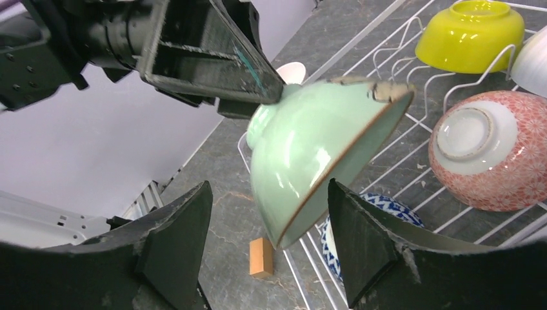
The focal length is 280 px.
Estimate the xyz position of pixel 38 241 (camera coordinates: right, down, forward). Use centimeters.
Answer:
(-31.3, 11.4, 37.0)

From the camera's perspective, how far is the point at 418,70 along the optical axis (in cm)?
44.3

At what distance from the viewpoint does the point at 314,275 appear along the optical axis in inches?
14.35

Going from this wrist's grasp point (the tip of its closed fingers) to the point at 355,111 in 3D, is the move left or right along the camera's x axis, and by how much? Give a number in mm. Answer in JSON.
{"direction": "right", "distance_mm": 41}

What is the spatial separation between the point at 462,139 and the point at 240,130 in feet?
1.57

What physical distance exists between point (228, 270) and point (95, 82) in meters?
0.51

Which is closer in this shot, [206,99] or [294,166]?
[294,166]

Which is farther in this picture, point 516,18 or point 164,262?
point 516,18

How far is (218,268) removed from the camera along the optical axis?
468mm

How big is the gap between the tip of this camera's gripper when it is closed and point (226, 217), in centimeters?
39.6

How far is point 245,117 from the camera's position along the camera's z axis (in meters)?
0.23

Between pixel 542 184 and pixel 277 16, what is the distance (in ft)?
2.41

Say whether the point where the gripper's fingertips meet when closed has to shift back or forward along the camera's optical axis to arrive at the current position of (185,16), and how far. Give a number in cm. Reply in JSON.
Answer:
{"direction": "forward", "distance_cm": 2.7}

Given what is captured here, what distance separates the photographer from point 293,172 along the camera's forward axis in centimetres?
13.0

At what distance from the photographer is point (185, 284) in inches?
4.08

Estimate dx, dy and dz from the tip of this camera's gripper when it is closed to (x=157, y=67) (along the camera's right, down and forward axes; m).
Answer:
(-0.068, -0.070, 0.018)

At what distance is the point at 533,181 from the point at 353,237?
212 millimetres

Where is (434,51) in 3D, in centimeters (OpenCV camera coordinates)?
(19.5, -12.5, 33.2)

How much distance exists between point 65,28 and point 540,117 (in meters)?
0.39

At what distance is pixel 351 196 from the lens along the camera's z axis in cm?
11.6

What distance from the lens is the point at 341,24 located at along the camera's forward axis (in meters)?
0.65

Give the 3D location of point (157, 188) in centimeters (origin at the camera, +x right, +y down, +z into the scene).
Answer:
(-31.2, 8.8, 75.5)

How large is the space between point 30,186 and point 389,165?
766 millimetres

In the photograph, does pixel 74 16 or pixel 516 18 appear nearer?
pixel 74 16

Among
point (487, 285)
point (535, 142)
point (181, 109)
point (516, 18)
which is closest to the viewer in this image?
point (487, 285)

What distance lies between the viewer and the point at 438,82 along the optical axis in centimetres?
41.0

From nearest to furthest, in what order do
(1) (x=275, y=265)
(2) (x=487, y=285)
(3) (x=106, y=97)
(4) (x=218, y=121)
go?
(2) (x=487, y=285) < (1) (x=275, y=265) < (3) (x=106, y=97) < (4) (x=218, y=121)
